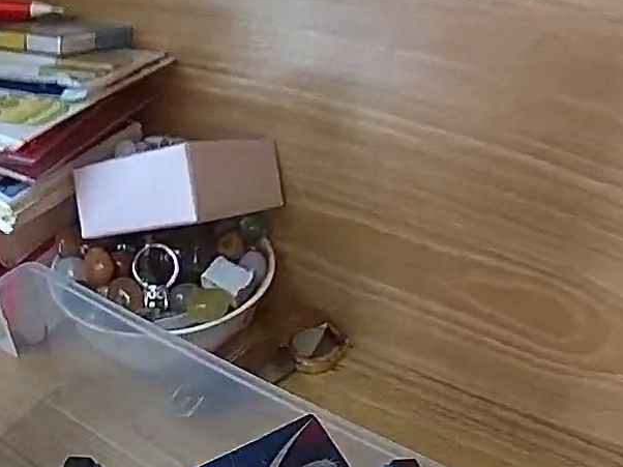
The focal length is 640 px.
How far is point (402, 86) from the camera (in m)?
0.254
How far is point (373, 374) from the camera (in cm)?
33.1
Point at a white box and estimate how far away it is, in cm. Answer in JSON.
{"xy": [204, 179], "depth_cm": 26.2}
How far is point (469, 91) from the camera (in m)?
0.239
